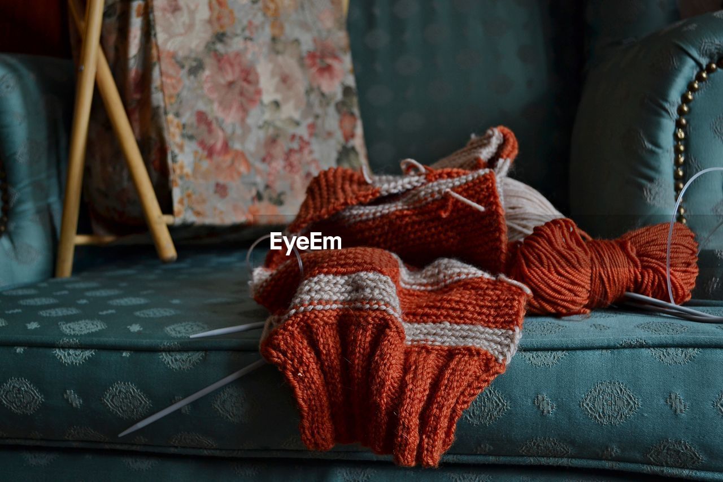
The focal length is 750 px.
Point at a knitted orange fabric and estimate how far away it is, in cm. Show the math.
Location: (386, 345)
Edge pixels: (265, 337), (512, 354)
Span in the image = sqrt((512 - 265)**2 + (354 - 337)**2) = 248 px
Physical span ~ 22.3 cm
Distance = focal length * physical span / span in the image = 750 * 22.3 / 248 = 67.4 cm
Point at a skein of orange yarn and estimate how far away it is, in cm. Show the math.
Location: (600, 266)
Edge pixels: (508, 270), (697, 262)
Span in the image = sqrt((697 - 508)**2 + (270 - 262)**2) = 189 px
Physical span ~ 19.3 cm
Distance = focal length * physical span / span in the image = 750 * 19.3 / 189 = 76.6 cm
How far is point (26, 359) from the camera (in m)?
0.735
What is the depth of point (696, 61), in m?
0.866
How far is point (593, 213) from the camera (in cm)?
96.1
